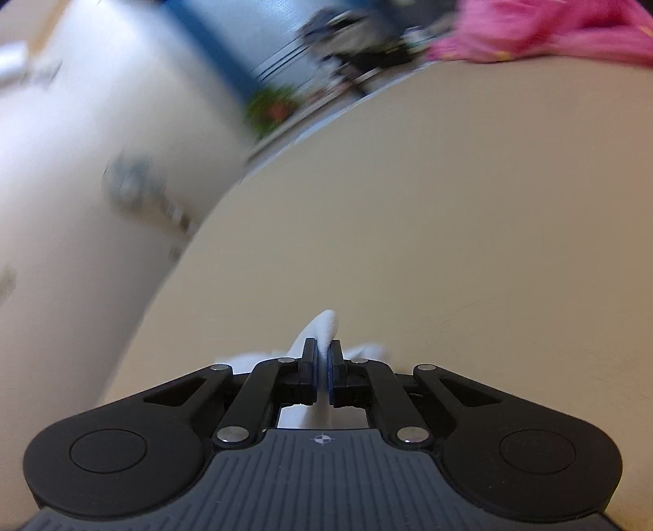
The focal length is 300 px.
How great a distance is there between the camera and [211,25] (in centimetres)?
177.9

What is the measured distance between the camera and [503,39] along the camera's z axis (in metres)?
0.517

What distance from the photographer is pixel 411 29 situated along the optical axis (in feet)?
4.602

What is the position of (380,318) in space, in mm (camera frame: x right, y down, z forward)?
(50, 39, 268)

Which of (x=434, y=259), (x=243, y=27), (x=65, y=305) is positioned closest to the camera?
(x=434, y=259)

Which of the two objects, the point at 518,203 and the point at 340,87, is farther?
the point at 340,87

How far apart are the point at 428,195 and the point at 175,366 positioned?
1.510ft

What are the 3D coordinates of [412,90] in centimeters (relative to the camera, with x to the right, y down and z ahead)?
(28.8, -60.3, 84.7)

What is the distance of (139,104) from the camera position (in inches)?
62.72

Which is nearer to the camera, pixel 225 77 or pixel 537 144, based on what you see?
pixel 537 144

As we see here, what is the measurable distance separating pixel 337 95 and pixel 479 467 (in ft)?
6.374

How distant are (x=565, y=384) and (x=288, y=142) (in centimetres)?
192.4

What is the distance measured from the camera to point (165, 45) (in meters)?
1.466

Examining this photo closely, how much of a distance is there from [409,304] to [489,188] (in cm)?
16.9

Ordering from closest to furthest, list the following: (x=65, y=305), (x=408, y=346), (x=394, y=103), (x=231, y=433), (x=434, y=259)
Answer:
1. (x=231, y=433)
2. (x=408, y=346)
3. (x=434, y=259)
4. (x=394, y=103)
5. (x=65, y=305)

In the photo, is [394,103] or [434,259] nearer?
[434,259]

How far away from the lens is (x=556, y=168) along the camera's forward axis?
0.819ft

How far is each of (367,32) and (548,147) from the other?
1911 mm

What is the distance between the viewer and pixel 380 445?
0.056m

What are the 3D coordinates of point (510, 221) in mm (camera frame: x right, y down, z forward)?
(174, -50, 248)

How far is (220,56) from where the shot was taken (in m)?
1.914

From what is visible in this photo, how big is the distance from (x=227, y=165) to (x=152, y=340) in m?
1.586

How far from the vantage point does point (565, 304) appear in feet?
0.537
